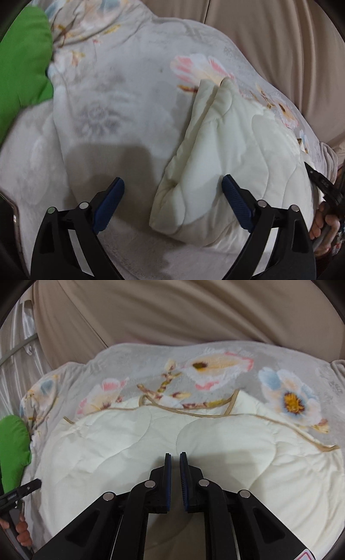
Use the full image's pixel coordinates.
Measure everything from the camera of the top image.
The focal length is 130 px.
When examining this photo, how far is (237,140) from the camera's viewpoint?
0.424 feet

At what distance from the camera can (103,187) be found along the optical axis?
10.9cm

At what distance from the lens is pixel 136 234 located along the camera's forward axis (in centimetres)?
9.8

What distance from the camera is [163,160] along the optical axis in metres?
0.148

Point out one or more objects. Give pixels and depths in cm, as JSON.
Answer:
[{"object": "quilt", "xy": [119, 86], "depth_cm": 18.8}]

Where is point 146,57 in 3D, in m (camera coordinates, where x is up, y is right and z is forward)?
(0.185, -0.058, 0.253)

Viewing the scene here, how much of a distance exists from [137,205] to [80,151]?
0.272 feet

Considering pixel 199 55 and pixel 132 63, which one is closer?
pixel 132 63

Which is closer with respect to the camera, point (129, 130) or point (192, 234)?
point (192, 234)

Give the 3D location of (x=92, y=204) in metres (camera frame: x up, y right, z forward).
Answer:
(-0.042, -0.051, 0.068)

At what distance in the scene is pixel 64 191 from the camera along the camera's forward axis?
0.090 m

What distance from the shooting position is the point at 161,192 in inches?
4.72

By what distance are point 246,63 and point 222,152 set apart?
0.469 m

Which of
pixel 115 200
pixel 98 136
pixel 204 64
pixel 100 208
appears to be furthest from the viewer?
pixel 204 64

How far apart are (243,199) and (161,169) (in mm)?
90

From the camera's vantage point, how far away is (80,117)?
13.8 cm

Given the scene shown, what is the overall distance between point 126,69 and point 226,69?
0.968 feet

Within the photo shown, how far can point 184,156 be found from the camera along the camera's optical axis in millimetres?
135
